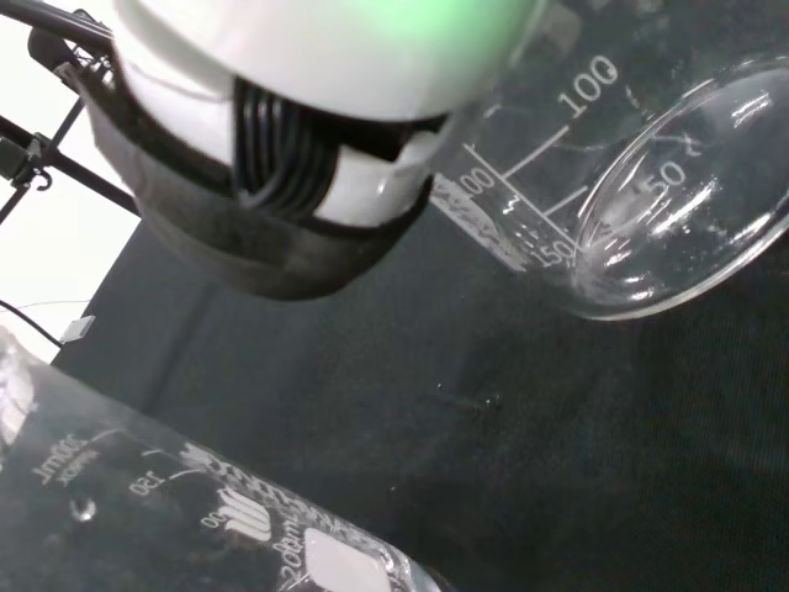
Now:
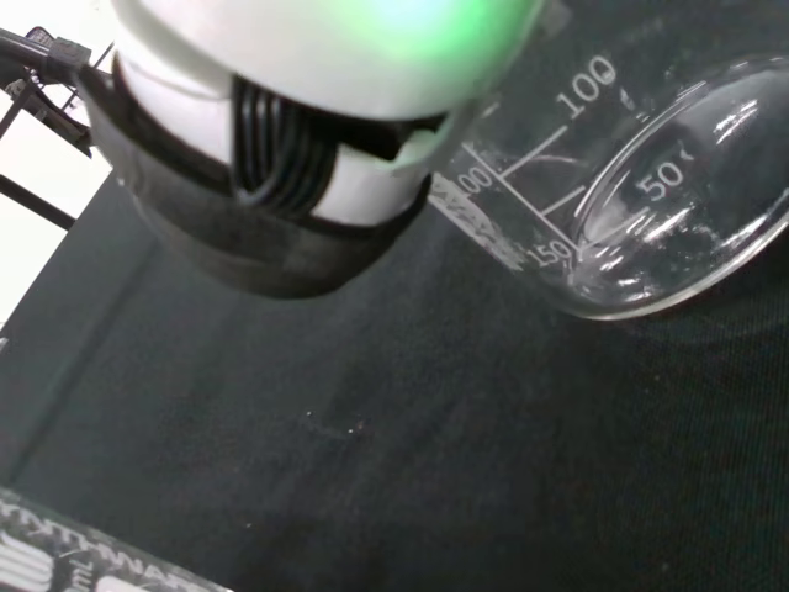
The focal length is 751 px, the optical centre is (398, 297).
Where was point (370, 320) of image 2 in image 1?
[496, 295]
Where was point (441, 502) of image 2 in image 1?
[600, 466]
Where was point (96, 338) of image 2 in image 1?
[193, 315]
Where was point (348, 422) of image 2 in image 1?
[483, 393]
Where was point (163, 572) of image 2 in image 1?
[346, 526]
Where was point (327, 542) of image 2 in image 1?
[478, 503]
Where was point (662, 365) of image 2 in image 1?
out of view
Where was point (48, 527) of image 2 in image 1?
[256, 483]
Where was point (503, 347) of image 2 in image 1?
[650, 319]
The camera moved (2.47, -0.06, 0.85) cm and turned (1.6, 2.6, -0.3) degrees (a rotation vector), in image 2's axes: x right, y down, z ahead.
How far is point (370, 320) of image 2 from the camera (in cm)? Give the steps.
Same point in image 1: (496, 295)
Lens distortion: small
Without the rotation = (496, 295) rotated by (-1.6, -2.6, 0.3) degrees = (461, 316)
Disparity in x = 461 - 370 = 91 px
Pixels from centre = 461 - 398 = 63 px
Depth = (focal length * move right - pixels from centre * move ahead) / disparity = (751 * 2.47 - 63 * 0.85) / 91 = (1854.97 - 53.55) / 91 = 1801.42 / 91 = 19.8 cm
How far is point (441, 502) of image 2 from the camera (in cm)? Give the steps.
Same point in image 1: (600, 466)
Lens distortion: small
Without the rotation = (600, 466) rotated by (-1.6, -2.6, 0.3) degrees = (564, 487)
Disparity in x = 564 - 441 = 123 px
Pixels from centre = 564 - 398 = 166 px
Depth = (focal length * move right - pixels from centre * move ahead) / disparity = (751 * 2.47 - 166 * 0.85) / 123 = (1854.97 - 141.1) / 123 = 1713.87 / 123 = 13.9 cm
